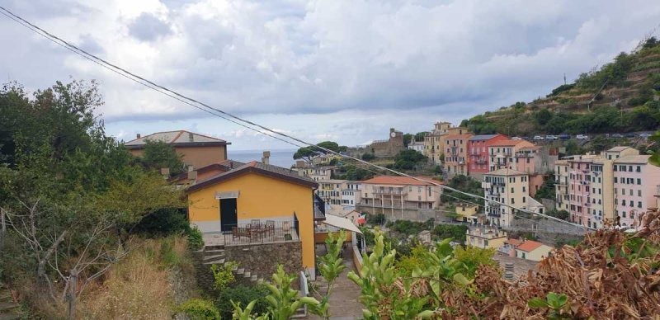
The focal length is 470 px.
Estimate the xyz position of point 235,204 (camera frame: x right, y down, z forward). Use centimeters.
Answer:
(-305, 145, 1532)

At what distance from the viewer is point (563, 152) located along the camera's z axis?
74.1 metres

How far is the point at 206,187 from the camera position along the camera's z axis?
597 inches

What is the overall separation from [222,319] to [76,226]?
357 cm

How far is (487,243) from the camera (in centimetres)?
4897

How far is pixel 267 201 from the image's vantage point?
15.3 meters

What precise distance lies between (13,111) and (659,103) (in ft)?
54.7

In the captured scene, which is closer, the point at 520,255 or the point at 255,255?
the point at 255,255

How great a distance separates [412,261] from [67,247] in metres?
8.63

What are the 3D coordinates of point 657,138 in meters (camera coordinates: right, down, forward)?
(1.38, -0.09, 2.01)

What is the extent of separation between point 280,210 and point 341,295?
3.61 m

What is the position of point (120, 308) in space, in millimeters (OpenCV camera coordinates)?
(-3228, 2286, 7320)

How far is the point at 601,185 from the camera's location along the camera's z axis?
5694 cm

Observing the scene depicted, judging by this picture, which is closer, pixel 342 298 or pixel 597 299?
pixel 597 299

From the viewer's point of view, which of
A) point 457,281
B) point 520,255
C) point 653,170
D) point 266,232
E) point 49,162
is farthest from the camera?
point 653,170

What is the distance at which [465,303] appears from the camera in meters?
2.22

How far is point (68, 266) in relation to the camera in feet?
28.8

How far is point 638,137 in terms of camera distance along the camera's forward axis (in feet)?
231

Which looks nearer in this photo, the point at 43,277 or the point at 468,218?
the point at 43,277

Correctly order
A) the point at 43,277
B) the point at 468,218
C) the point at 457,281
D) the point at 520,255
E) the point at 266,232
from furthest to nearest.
the point at 468,218 → the point at 520,255 → the point at 266,232 → the point at 43,277 → the point at 457,281

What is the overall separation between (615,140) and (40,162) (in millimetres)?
80741

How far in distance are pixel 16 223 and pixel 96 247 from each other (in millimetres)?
1496

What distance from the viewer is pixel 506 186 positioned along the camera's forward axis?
2571 inches
